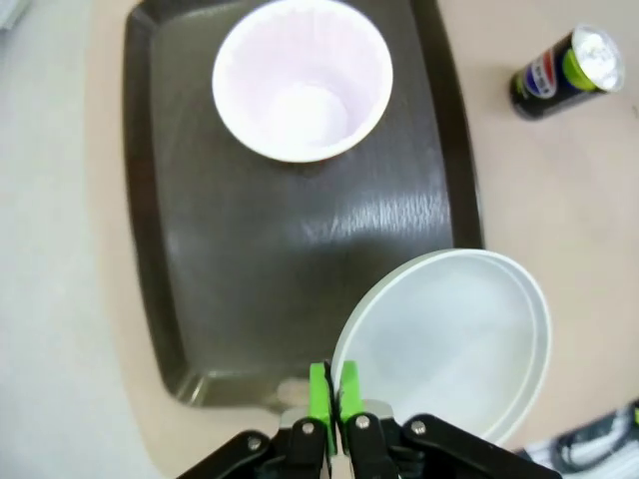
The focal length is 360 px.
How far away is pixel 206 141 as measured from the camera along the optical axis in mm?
282

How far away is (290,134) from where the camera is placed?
0.924 ft

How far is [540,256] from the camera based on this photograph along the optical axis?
317mm

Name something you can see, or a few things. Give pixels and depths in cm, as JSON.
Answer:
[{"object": "tray", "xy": [300, 239], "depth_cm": 29.4}, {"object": "bowl", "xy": [449, 335], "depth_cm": 15.5}]

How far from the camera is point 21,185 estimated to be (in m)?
0.28

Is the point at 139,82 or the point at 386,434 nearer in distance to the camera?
the point at 386,434

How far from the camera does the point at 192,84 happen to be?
0.902 ft

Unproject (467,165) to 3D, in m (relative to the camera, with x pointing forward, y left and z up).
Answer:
(0.288, -0.135, 0.071)

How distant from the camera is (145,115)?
0.908 ft

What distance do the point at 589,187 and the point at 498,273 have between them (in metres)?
0.29

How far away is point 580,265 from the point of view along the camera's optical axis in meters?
0.32

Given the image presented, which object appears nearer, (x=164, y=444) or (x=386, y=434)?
(x=386, y=434)

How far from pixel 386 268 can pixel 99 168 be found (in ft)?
0.88

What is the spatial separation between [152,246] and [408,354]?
23.0 cm

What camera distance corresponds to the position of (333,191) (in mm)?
290

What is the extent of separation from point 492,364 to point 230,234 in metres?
0.22

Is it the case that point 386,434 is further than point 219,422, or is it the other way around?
point 219,422

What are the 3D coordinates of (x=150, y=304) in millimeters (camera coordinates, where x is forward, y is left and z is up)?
(293, 141, -50)
